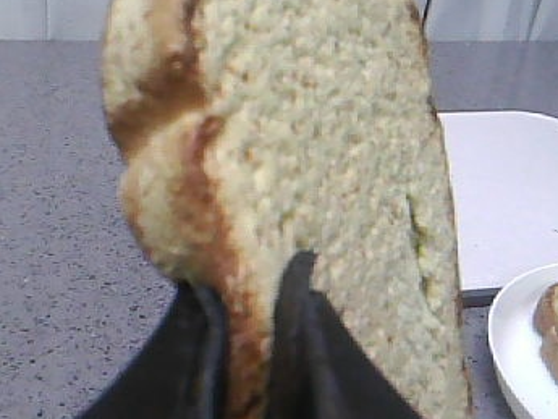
Input: Depth reading at the surface at 277,293?
A. 4.6 inches B. 1.9 inches C. 3.0 inches D. 7.1 inches
Output: A. 4.6 inches
Input: Is the surface at 275,50 located more distant from the camera compared to the surface at 91,374?
A. Yes B. No
Output: B. No
Input: The surface at 136,267 — depth?
A. 34.2 inches B. 17.0 inches
Output: B. 17.0 inches
Input: Camera-to-surface at 246,136 range?
A. 9.1 inches B. 4.7 inches
Output: B. 4.7 inches
Input: What's the depth to the surface at 110,198?
A. 7.2 inches B. 11.8 inches C. 19.5 inches
Output: C. 19.5 inches
Input: How much distance separates the camera from the surface at 135,253?
A. 33.3 inches B. 9.2 inches C. 17.5 inches D. 4.8 inches
Output: C. 17.5 inches
